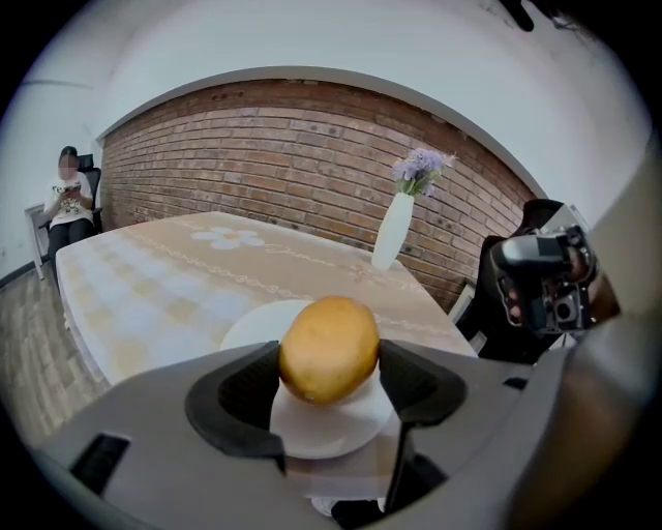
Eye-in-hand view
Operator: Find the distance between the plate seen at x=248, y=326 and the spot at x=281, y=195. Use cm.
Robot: 68.8 cm
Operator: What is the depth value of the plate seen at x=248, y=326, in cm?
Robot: 14.1 cm
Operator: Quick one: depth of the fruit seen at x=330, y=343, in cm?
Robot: 7.9 cm
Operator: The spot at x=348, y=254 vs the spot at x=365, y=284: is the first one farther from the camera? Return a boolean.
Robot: True
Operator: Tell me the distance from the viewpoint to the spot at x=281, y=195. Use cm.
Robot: 68.6 cm
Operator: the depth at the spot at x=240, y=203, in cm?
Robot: 71.0 cm
